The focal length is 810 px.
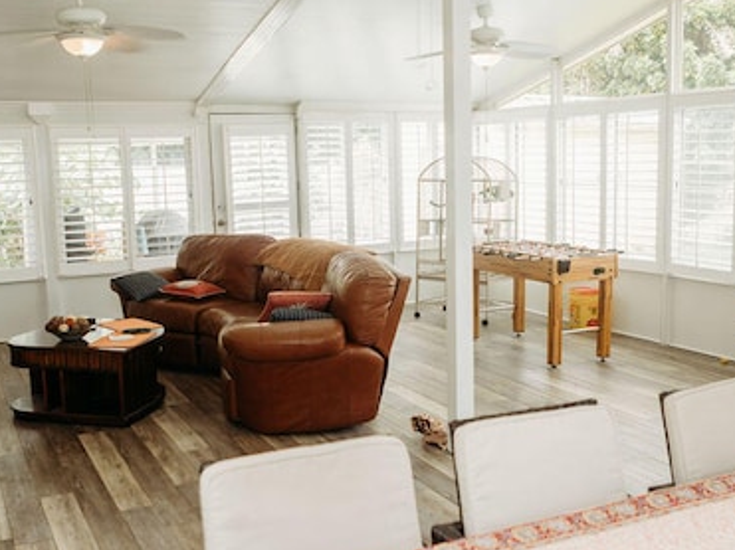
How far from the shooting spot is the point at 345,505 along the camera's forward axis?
1.66 m

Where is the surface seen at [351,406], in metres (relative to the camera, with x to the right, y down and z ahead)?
(-0.09, 0.72, 4.47)

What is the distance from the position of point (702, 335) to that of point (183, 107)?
187 inches

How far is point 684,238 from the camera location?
236 inches

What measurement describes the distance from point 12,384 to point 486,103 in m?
5.05

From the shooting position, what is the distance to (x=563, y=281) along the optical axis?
5.59 metres

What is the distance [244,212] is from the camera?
7561mm

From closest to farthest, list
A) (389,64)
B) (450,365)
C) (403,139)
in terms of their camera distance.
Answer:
(450,365), (389,64), (403,139)

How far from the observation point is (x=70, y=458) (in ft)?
13.6

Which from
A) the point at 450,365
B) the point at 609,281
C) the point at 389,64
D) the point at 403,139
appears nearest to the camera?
the point at 450,365

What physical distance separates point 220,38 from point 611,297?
3.38 metres

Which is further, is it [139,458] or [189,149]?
[189,149]

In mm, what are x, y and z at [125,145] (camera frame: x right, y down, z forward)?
(-2094, -1127, 7066)

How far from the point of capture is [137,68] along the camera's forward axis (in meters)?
6.35

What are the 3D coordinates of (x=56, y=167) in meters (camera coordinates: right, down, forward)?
(-2.61, -0.91, 6.85)

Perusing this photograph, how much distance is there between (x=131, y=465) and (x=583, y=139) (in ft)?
15.0

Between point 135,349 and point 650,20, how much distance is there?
450 cm

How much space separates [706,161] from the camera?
5737mm

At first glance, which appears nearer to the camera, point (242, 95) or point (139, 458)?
point (139, 458)

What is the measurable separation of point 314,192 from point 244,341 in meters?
3.67

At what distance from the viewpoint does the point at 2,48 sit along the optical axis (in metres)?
5.66

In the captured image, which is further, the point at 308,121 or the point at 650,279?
the point at 308,121

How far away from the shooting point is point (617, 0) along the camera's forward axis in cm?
604
